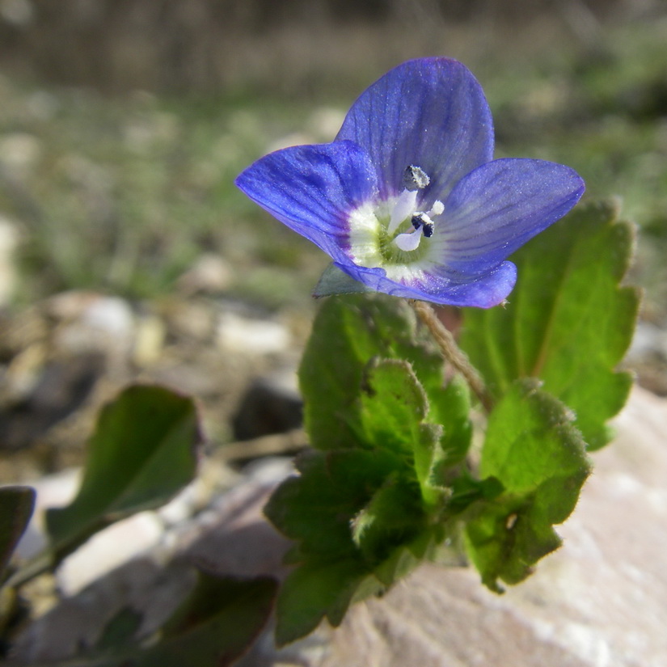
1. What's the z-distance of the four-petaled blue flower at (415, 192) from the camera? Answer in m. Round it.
0.04 m.
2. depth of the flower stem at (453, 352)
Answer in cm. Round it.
4 cm.
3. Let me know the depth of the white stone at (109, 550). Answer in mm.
47 mm.
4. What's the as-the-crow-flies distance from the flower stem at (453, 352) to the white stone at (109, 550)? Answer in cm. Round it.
2 cm.
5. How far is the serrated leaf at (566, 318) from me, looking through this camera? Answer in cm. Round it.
4 cm.
